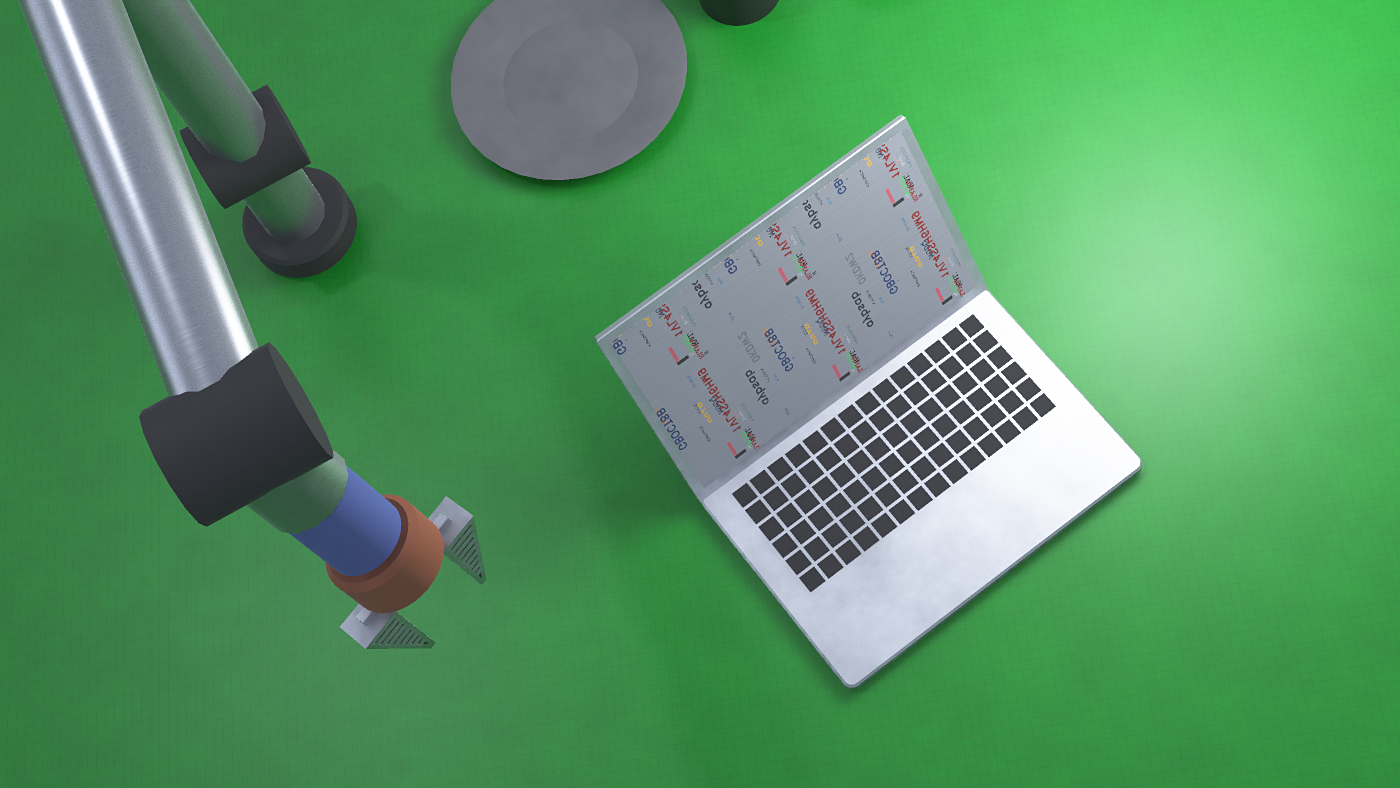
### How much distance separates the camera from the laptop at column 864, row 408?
Roughly 5.7 feet

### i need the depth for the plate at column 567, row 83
Roughly 6.2 feet

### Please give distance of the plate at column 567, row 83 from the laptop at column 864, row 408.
Roughly 1.4 feet

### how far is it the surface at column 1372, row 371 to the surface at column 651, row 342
Roughly 2.0 feet

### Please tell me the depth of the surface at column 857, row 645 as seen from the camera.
Roughly 5.4 feet

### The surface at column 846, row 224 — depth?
Roughly 5.5 feet

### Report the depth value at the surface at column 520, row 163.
Roughly 6.1 feet

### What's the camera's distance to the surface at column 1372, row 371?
Roughly 5.6 feet

